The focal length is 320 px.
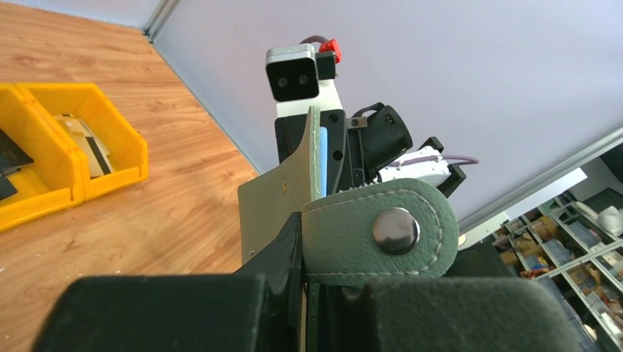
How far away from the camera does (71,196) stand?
0.437 metres

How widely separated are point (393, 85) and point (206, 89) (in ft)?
1.839

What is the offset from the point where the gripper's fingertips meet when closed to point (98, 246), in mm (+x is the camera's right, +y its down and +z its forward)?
(-321, 80, 311)

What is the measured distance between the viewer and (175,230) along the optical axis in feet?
1.893

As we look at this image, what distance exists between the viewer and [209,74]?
0.958 meters

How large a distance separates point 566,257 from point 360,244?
226.98 inches

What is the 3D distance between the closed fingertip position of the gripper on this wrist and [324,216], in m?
0.069

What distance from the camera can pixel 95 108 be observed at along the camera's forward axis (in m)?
0.541

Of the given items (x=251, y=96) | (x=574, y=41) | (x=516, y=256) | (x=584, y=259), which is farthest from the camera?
(x=516, y=256)

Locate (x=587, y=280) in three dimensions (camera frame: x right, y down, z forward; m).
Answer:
(3.490, 1.309, 4.046)

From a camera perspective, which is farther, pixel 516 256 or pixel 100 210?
pixel 516 256

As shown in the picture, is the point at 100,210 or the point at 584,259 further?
the point at 584,259

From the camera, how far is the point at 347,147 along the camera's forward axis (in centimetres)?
26.0

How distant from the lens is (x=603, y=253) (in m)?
4.101

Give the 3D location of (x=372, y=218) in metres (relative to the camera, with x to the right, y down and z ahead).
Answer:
(0.013, 0.009, 0.073)

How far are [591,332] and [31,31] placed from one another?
5138mm

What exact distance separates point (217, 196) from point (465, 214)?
2.094 ft

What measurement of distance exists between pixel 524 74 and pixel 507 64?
46 millimetres

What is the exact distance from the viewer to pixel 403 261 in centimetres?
6.9

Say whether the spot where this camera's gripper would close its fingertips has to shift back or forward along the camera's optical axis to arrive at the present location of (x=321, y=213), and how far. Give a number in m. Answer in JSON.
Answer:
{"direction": "back", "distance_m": 0.068}

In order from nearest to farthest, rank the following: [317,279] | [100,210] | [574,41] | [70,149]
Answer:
[317,279], [70,149], [100,210], [574,41]

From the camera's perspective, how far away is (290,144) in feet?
0.840

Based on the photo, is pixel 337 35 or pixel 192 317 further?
pixel 337 35

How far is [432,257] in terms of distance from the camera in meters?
0.067

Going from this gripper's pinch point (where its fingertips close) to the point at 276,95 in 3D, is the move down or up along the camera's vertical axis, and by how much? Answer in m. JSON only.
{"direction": "up", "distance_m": 0.091}

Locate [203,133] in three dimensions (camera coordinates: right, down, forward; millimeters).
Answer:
(-295, -120, 824)

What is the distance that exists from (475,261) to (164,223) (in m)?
2.606
